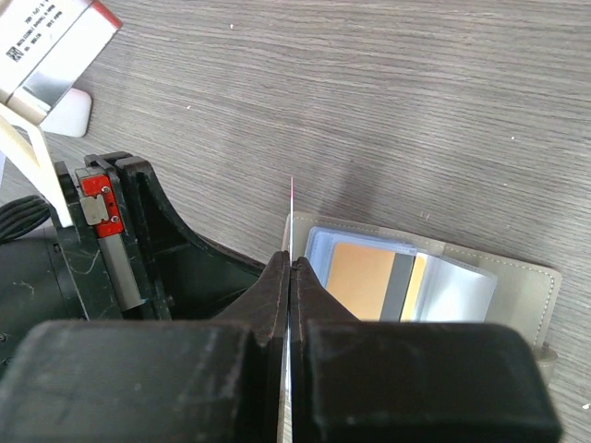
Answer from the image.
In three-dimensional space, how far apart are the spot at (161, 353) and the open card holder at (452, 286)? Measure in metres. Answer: Around 0.200 m, point to point.
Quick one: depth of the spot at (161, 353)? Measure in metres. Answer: Approximately 0.033 m.
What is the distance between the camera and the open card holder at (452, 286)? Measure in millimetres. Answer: Looks like 203 mm.
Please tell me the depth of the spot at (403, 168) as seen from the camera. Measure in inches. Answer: Looks like 8.8 in.
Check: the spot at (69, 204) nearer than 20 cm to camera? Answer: yes
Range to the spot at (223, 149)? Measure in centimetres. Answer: It's about 28.6 cm away.
